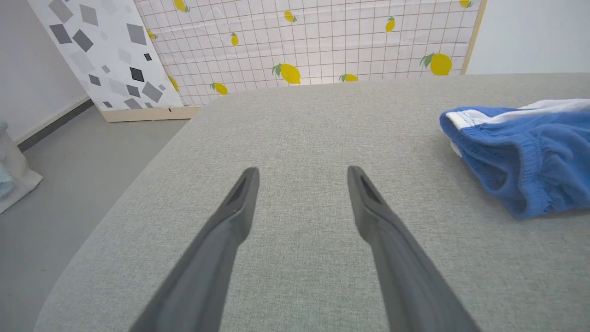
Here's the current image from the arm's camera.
Looking through the camera, the lemon-print grid panel seen at <322, 41> is about 0.84m away.
Measured from the camera, the surface at <349, 14> is 0.77m away.
Looking at the surface at <96, 35> and the surface at <280, 219>, the one further back is the surface at <96, 35>.
Measured from the camera, the surface at <55, 59> is 1.31m away.
Looking at the surface at <386, 165> and the surface at <274, 138>, what sits nearer the lens is the surface at <386, 165>.
The depth of the surface at <535, 30> is 0.85m.
Taking depth into account, the lemon-print grid panel seen at <322, 41> and the surface at <280, 219> are 0.80m apart.
